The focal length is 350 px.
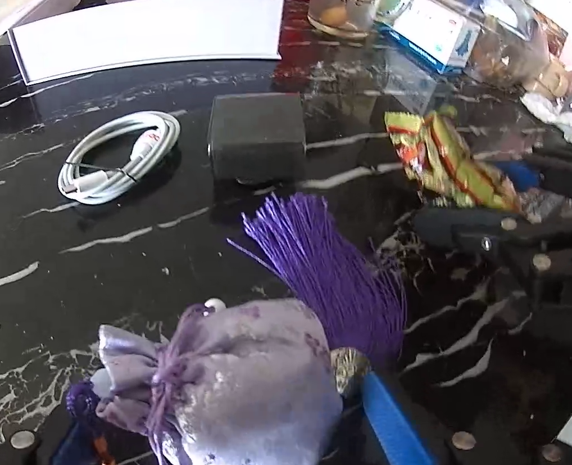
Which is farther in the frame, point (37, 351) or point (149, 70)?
point (149, 70)

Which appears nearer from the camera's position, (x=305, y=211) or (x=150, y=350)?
(x=150, y=350)

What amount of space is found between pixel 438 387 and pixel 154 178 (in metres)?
0.17

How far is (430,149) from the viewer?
0.14 metres

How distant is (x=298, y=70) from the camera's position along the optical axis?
271mm

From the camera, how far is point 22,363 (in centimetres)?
10.4

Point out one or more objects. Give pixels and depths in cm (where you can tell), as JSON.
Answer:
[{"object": "black marble table", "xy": [25, 222], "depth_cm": 14.4}, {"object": "dark grey case", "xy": [257, 138], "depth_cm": 15.2}, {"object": "coiled white cable", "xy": [118, 155]}, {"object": "purple sachet", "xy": [244, 402], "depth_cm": 7.9}, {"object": "open white box", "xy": [160, 28], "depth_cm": 22.9}]

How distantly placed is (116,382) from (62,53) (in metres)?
0.28

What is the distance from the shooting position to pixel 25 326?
113mm

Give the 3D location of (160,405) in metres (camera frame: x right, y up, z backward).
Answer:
(-0.031, -0.043, -0.074)

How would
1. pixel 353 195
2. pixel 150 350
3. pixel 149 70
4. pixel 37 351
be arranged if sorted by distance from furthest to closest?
1. pixel 149 70
2. pixel 353 195
3. pixel 37 351
4. pixel 150 350

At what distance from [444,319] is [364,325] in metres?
0.04

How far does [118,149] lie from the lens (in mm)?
183

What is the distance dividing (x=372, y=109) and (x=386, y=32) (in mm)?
232

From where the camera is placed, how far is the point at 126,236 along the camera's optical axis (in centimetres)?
14.9

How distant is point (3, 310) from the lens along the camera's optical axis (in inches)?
4.51

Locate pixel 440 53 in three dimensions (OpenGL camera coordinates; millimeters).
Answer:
(182, 207, -331)

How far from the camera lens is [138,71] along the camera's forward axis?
24.2 centimetres
